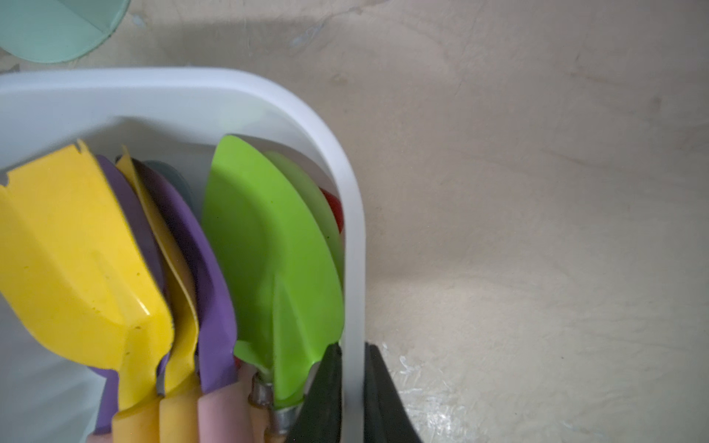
The distance from the gripper fingertips to the yellow shovel at (79, 289) is what (millimetres)? A rough figure will do.
=> 119 mm
Identify whether the white storage box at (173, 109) is left or right of the gripper in the image.
=> Left
Teleop check: in the wrist view, should I jog up or down to line up with the white storage box, and how far (millimetres)? A rough figure will do.
=> 80 mm up
What's the approach-axis offset to the white storage box from the fingertips (millimetres)? A rough figure will do.
=> 44 mm
